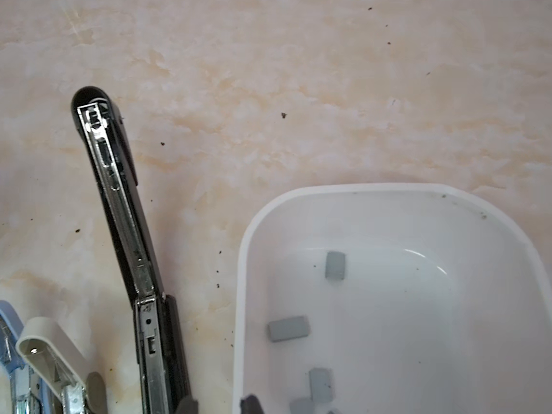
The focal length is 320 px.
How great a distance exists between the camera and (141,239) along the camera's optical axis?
21.5cm

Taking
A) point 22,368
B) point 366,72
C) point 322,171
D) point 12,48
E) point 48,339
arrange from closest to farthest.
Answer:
point 48,339
point 22,368
point 322,171
point 366,72
point 12,48

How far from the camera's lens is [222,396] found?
0.22 metres

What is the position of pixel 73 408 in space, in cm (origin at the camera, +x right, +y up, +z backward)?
(-13.8, -13.0, -19.3)

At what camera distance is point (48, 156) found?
1.019 feet

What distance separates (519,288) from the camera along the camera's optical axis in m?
0.20

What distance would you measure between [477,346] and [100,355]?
0.27m

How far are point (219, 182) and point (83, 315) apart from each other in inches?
6.29

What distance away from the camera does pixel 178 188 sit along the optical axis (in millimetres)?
295

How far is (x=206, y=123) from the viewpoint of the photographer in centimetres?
33.0

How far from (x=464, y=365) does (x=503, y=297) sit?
0.05m

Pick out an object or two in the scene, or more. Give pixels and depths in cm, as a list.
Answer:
- blue stapler [18,391]: 19.9 cm
- beige stapler [73,405]: 19.4 cm
- white tray [244,290]: 18.7 cm

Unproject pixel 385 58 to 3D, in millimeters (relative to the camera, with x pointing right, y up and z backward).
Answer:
(107, 140, -367)

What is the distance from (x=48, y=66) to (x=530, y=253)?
19.23 inches

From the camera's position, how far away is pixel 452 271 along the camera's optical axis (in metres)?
0.25

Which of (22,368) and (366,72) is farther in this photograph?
(366,72)

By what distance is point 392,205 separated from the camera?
227 mm

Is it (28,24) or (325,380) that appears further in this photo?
(28,24)
